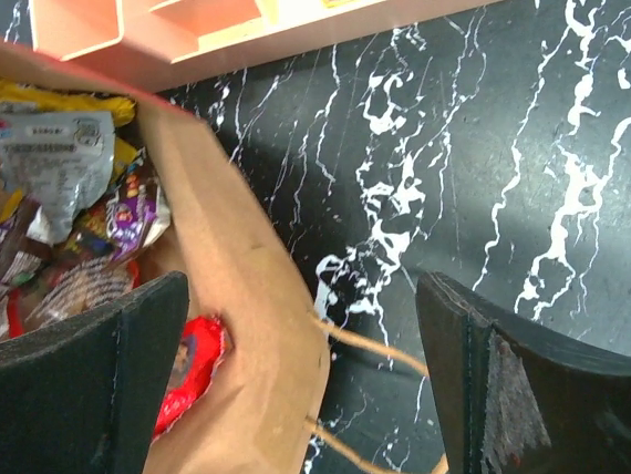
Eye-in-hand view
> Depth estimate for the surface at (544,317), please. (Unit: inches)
roughly 10.3 inches
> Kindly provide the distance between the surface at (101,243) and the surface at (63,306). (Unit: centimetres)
roughly 5.0 centimetres
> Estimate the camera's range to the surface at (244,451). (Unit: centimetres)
roughly 28.6 centimetres
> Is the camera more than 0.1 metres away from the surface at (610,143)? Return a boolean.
true
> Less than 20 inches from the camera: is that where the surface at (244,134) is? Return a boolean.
true
